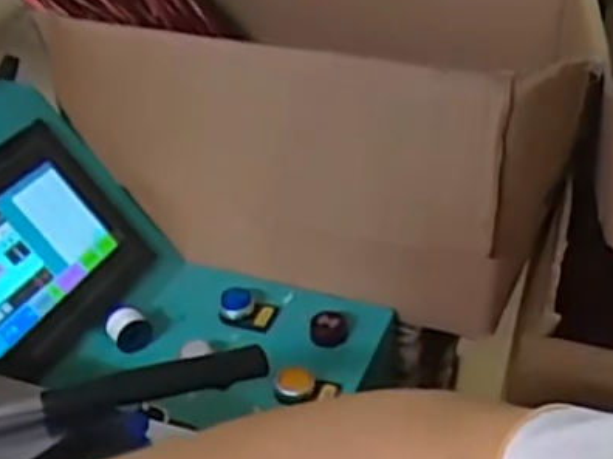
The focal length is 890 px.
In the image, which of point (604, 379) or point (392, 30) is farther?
point (392, 30)

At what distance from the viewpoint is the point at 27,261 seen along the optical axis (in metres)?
0.672

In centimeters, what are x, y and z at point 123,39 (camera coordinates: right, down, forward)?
(-13.6, -14.1, 67.1)

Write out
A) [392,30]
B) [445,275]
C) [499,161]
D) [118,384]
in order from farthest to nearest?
[392,30]
[445,275]
[499,161]
[118,384]

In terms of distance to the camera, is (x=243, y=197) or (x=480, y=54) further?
(x=480, y=54)

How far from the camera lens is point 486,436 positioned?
14.79 inches

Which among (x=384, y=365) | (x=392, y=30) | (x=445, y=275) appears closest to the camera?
(x=445, y=275)

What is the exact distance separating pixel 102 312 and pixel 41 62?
230mm

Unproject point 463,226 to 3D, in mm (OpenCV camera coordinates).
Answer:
(120, -2, 674)

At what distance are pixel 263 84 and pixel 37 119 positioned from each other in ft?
0.660

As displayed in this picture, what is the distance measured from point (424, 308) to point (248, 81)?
0.234 metres

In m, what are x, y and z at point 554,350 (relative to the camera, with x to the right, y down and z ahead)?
(0.159, 0.077, 0.564)

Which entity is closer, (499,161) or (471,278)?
(499,161)

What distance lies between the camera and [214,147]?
0.695 m

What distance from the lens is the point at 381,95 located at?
0.612 metres

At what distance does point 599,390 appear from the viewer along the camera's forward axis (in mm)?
562

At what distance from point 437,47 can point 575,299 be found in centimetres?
29.2

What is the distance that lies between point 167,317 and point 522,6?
1.403ft

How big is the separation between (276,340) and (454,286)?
148 mm

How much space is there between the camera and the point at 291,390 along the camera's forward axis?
635 millimetres

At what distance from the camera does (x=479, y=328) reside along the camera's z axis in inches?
28.77

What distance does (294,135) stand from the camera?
660 mm

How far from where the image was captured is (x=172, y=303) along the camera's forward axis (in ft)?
2.391
